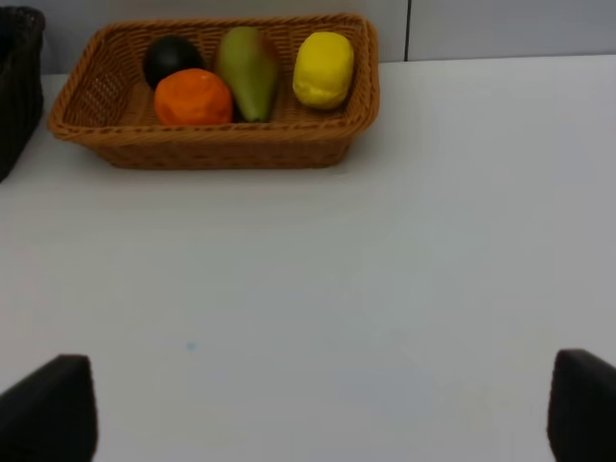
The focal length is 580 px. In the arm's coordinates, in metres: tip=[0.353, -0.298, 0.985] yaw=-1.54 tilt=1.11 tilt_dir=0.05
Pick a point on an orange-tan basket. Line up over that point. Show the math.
Orange-tan basket: at (222, 145)
Spot straight below the gripper: below the image
Gap right in the image ≈ -0.085 m
Gap up in the image ≈ 0.342 m
Image right, in the arm's axes = (cos(yaw), sin(yaw)) = (cos(-1.54), sin(-1.54)) = (0.031, -1.000)
Image up, in the arm's axes = (-sin(yaw), cos(yaw)) = (1.000, 0.031)
Move = gap right × image right + gap up × image up = -0.085 × (0.031, -1.000) + 0.342 × (1.000, 0.031) = (0.339, 0.096) m
Goal = tip + move = (0.353, -0.298) + (0.339, 0.096) = (0.692, -0.202) m
Length of the move = √(0.339² + 0.096²) = 0.352 m
Lined up to begin with (within 0.02 m)? 0.352 ≥ 0.02, so no
